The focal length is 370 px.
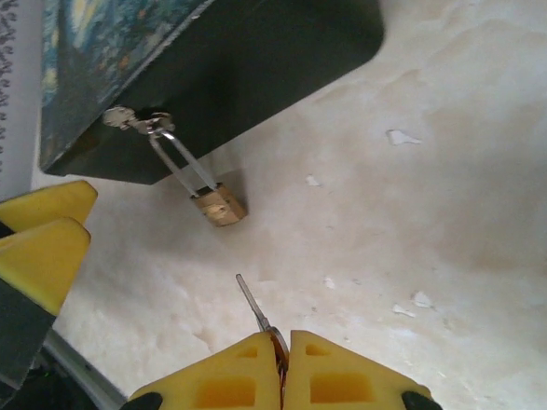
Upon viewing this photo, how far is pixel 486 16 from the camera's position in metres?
0.146

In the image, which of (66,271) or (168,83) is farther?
(168,83)

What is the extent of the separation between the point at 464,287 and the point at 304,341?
9.0 cm

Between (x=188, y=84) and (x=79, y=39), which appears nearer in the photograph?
(x=188, y=84)

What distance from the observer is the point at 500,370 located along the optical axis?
130 mm

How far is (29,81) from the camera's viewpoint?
2.222 ft

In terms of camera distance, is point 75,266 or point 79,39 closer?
point 75,266

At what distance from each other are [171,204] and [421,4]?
0.220 m

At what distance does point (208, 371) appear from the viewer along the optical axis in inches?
2.78

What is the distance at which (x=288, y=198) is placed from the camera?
0.211 m

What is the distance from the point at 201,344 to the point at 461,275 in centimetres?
18.3

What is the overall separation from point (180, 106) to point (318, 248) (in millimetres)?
106

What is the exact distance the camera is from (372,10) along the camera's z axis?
172 mm

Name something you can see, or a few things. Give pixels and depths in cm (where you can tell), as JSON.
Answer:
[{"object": "padlock", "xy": [221, 206], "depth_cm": 22.4}, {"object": "key", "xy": [253, 307]}]

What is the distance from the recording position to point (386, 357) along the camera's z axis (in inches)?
6.36

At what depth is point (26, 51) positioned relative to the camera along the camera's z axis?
2.210ft

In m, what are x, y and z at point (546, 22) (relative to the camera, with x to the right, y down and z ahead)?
(0.098, -0.065, 0.132)

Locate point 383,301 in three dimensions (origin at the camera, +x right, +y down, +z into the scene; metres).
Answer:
(0.050, 0.044, 0.165)
